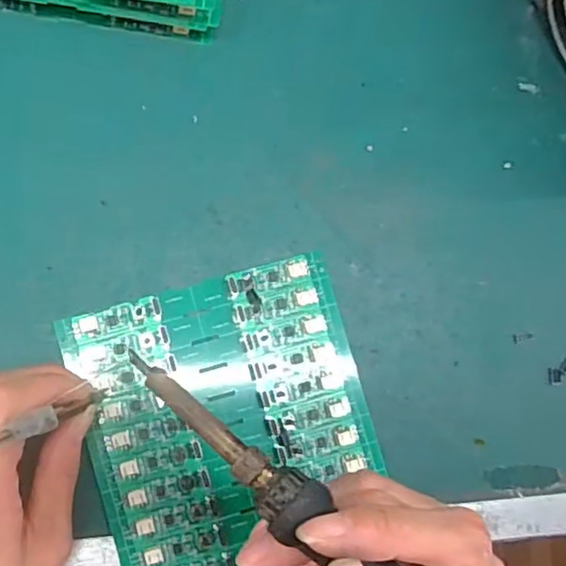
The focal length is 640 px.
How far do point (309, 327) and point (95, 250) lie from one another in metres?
0.110

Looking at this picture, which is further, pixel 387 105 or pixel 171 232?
pixel 387 105

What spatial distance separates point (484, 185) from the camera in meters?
0.360

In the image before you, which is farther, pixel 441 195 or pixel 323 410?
pixel 441 195

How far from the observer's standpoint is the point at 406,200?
13.62 inches

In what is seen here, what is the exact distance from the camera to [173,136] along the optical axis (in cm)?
32.1

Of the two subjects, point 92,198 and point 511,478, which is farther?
point 511,478

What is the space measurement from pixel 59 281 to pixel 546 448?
0.257 metres

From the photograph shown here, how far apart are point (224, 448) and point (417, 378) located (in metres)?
0.151

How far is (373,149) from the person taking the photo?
34.6 centimetres

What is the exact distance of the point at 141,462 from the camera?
0.286m

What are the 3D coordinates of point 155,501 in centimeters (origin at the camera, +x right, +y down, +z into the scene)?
(-5.9, 10.3, 28.5)

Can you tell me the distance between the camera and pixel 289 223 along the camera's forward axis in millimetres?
328

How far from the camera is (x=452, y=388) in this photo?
339 mm

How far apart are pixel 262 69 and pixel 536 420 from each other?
223 mm

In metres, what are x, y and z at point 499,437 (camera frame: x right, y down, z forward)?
(0.107, 0.080, 0.340)

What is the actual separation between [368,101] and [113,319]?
16.9 centimetres

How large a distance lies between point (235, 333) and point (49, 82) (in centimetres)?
15.2

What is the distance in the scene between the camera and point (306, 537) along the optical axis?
0.189 m

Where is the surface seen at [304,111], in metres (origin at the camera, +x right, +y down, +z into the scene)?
(0.008, -0.083, 0.339)

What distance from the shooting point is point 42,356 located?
0.286 meters
